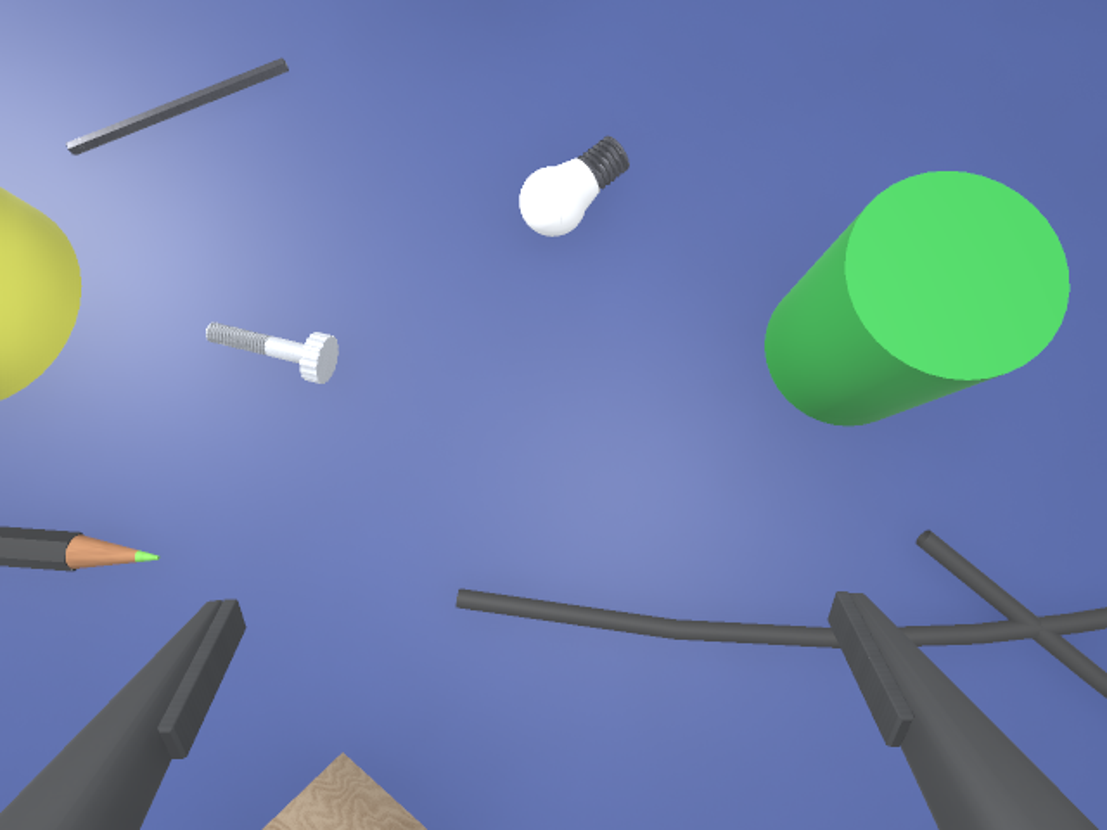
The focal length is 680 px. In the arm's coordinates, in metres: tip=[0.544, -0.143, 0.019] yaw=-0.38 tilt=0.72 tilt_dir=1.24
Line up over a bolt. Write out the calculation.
Bolt: at (310, 355)
Spot straight below the gripper: (550, 582)
Offset right in the picture ≈ -0.066 m
Offset up in the picture ≈ 0.063 m
Picture right, in the arm's axes = (cos(yaw), sin(yaw)) = (cos(-0.38), sin(-0.38)) = (0.929, -0.371)
Picture up, in the arm's axes = (-sin(yaw), cos(yaw)) = (0.371, 0.929)
Move = offset right × picture right + offset up × picture up = -0.066 × (0.929, -0.371) + 0.063 × (0.371, 0.929) = (-0.038, 0.083) m
Goal = tip + move = (0.544, -0.143) + (-0.038, 0.083) = (0.506, -0.060) m
Distance to move = √((-0.038)² + 0.083²) = 0.091 m
Lined up before the move (within 0.02 m)? 0.091 ≥ 0.02, so no
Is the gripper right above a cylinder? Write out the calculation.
Cylinder: at (919, 300)
Spot straight below the gripper: (550, 582)
Offset right in the picture ≈ 0.078 m
Offset up in the picture ≈ 0.060 m
Picture right, in the arm's axes = (cos(yaw), sin(yaw)) = (cos(-0.38), sin(-0.38)) = (0.929, -0.371)
Picture up, in the arm's axes = (-sin(yaw), cos(yaw)) = (0.371, 0.929)
Move = offset right × picture right + offset up × picture up = 0.078 × (0.929, -0.371) + 0.060 × (0.371, 0.929) = (0.095, 0.027) m
Goal = tip + move = (0.544, -0.143) + (0.095, 0.027) = (0.639, -0.116) m
Distance to move = √(0.095² + 0.027²) = 0.099 m
Lined up (within 0.02 m)? 0.099 ≥ 0.02, so no
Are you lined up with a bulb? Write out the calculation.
Bulb: at (569, 187)
Spot straight below the gripper: (550, 582)
Offset right in the picture ≈ 0.007 m
Offset up in the picture ≈ 0.109 m
Picture right, in the arm's axes = (cos(yaw), sin(yaw)) = (cos(-0.38), sin(-0.38)) = (0.929, -0.371)
Picture up, in the arm's axes = (-sin(yaw), cos(yaw)) = (0.371, 0.929)
Move = offset right × picture right + offset up × picture up = 0.007 × (0.929, -0.371) + 0.109 × (0.371, 0.929) = (0.047, 0.099) m
Goal = tip + move = (0.544, -0.143) + (0.047, 0.099) = (0.591, -0.044) m
Distance to move = √(0.047² + 0.099²) = 0.110 m
Lined up (within 0.02 m)? 0.110 ≥ 0.02, so no
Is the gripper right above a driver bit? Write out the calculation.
Driver bit: at (177, 108)
Spot straight below the gripper: (550, 582)
Offset right in the picture ≈ -0.117 m
Offset up in the picture ≈ 0.148 m
Picture right, in the arm's axes = (cos(yaw), sin(yaw)) = (cos(-0.38), sin(-0.38)) = (0.929, -0.371)
Picture up, in the arm's axes = (-sin(yaw), cos(yaw)) = (0.371, 0.929)
Move = offset right × picture right + offset up × picture up = -0.117 × (0.929, -0.371) + 0.148 × (0.371, 0.929) = (-0.054, 0.181) m
Goal = tip + move = (0.544, -0.143) + (-0.054, 0.181) = (0.490, 0.038) m
Distance to move = √((-0.054)² + 0.181²) = 0.189 m
Lined up (within 0.02 m)? 0.189 ≥ 0.02, so no
